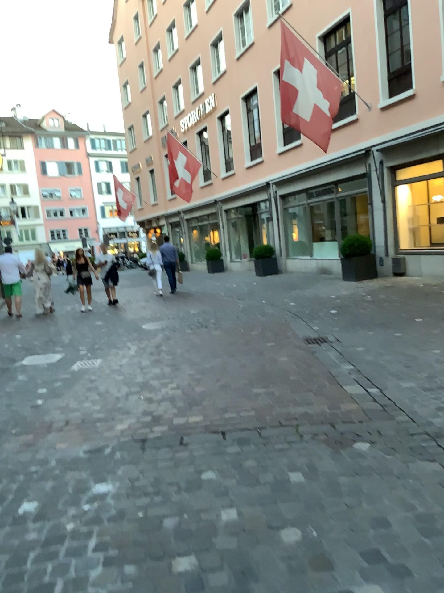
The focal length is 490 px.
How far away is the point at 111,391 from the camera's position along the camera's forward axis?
4.62 meters

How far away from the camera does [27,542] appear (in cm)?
224

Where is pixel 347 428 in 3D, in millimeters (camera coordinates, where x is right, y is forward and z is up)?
(826, 3229, -907)

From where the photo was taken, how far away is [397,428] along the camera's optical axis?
3.18 metres

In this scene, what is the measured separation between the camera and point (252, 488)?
252 centimetres

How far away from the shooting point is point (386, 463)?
8.89ft

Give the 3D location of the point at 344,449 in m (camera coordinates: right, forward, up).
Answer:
(0.73, 2.92, -0.94)

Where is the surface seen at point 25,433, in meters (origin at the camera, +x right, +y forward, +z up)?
(-1.48, 3.73, -1.08)

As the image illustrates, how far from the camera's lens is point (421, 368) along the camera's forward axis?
4363 millimetres

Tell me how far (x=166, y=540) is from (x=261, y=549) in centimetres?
42

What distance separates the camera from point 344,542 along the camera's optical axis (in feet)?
6.64

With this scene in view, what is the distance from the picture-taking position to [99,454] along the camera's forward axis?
3.17 meters

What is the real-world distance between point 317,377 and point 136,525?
8.17 feet

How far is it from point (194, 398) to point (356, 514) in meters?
2.10

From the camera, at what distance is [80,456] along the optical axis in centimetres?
316

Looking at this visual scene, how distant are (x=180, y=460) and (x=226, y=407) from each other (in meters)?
0.94
